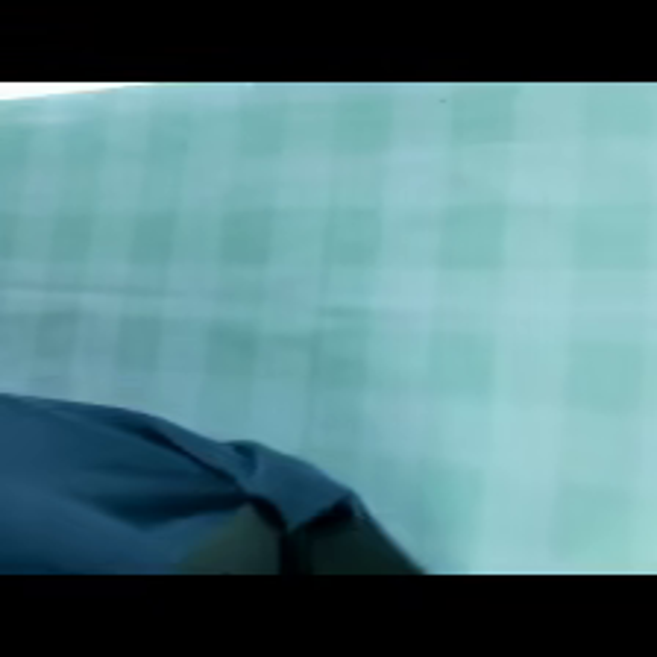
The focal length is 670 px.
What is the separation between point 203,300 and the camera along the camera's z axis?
0.495 metres

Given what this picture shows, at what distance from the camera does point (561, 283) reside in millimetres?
413

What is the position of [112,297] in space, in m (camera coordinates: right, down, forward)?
(-0.136, -0.053, 0.530)

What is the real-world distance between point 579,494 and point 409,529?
101mm

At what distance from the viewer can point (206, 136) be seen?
0.517 meters

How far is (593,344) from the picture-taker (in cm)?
39.7

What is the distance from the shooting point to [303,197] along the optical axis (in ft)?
1.594

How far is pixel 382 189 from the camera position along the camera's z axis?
45.9cm

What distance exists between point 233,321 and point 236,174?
112 mm

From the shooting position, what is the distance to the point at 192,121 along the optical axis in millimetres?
528

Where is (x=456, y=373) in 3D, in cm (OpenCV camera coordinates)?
(10.7, 0.6, 42.0)

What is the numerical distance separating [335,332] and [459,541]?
0.507ft

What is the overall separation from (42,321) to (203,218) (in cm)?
16.3

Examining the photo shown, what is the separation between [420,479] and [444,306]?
0.112m

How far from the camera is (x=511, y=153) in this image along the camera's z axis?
0.428 meters

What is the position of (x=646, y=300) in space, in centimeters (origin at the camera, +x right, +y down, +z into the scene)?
(21.0, -3.7, 39.2)

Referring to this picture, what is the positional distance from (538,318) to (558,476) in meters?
0.097

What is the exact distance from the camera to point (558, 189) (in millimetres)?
414
